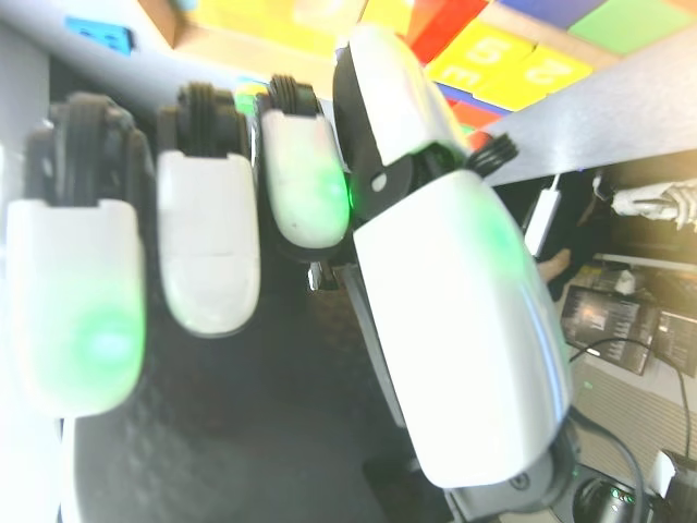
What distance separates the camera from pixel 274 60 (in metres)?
0.257

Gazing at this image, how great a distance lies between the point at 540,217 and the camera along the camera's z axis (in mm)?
428

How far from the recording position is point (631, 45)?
0.406ft

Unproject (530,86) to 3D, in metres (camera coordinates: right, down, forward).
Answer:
(0.093, -0.100, 0.173)

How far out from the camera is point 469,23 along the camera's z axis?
0.135m

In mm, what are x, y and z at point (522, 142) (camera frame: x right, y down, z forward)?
(177, -143, 350)

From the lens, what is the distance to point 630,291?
63.88 inches

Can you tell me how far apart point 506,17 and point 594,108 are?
17.6 centimetres

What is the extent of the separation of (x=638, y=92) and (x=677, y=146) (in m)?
0.104

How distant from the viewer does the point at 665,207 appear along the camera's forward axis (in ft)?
2.547

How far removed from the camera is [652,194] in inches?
31.24

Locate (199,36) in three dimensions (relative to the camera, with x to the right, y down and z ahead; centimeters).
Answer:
(-10.8, -17.4, 23.7)

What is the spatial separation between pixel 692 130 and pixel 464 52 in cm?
22.0

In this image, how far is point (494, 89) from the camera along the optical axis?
18.4cm

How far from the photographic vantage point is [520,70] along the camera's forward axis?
0.161m

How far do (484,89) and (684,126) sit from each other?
0.184 meters
